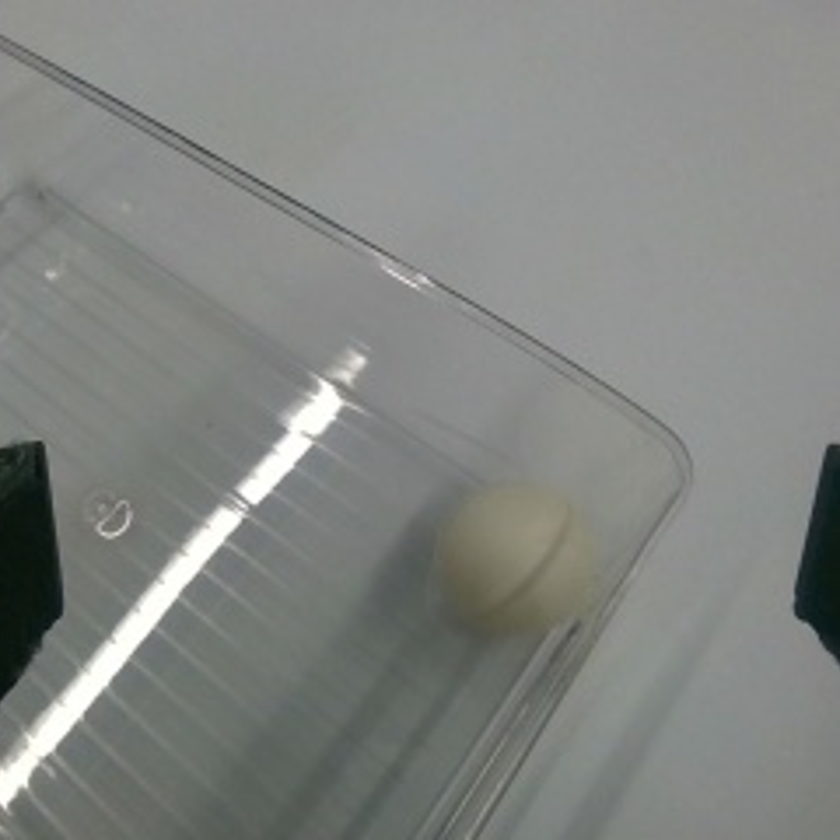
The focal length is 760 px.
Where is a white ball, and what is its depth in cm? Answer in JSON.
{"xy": [516, 551], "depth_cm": 18.1}
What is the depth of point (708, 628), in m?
0.22
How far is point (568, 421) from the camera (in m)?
0.25
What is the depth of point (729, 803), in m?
0.20
